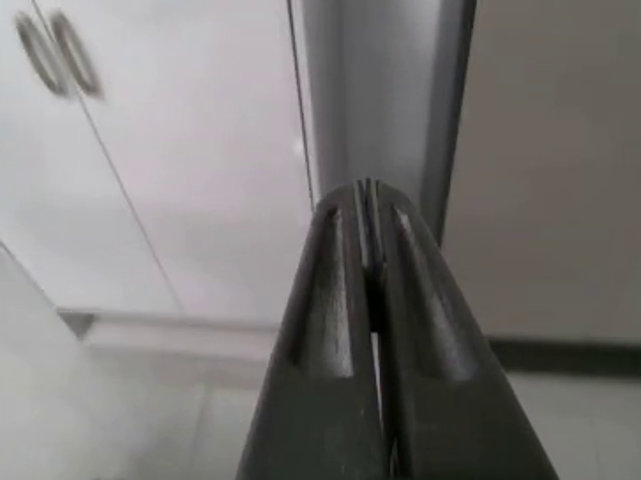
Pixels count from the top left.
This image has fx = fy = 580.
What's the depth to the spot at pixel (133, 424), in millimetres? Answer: Roughly 1202mm.
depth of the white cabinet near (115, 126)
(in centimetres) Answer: Roughly 75.2cm.
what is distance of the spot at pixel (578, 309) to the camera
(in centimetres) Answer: Roughly 99.0cm.
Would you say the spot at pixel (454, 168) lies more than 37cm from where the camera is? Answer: Yep.
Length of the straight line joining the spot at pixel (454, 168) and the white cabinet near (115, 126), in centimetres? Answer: Roughly 44.0cm.
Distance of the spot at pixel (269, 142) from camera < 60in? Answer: Yep.
